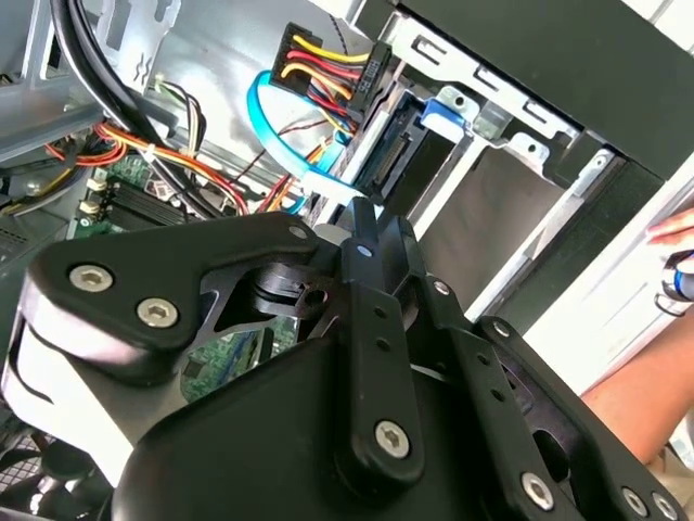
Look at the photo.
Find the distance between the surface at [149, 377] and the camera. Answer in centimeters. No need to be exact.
7
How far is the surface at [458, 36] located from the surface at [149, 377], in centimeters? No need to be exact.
13
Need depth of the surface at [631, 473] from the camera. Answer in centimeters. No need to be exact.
8
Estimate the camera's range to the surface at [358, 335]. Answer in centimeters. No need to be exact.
8
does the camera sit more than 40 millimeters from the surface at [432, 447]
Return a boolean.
true
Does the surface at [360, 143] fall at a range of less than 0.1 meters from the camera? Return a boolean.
false
